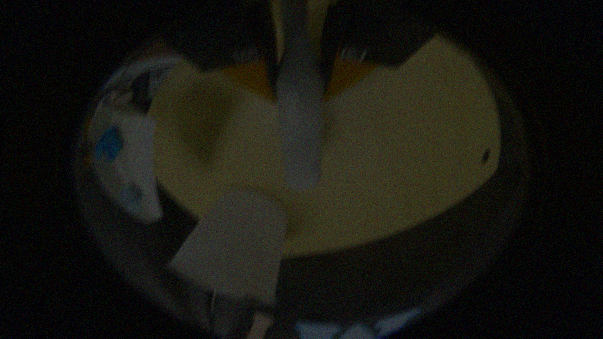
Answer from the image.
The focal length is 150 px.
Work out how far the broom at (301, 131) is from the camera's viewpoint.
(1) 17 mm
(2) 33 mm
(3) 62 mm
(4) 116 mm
(4) 116 mm
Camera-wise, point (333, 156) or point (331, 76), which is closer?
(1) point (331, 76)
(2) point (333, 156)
(1) point (331, 76)
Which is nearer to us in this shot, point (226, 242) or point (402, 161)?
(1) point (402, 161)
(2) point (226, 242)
(2) point (226, 242)
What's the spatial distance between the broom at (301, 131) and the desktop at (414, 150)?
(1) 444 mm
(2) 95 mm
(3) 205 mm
(3) 205 mm
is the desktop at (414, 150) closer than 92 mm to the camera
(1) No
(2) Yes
(1) No
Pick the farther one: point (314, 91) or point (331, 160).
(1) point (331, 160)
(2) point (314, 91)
(1) point (331, 160)
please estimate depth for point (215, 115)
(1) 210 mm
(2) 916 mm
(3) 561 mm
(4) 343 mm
(1) 210 mm
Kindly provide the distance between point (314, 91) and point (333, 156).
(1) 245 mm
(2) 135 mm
(2) 135 mm
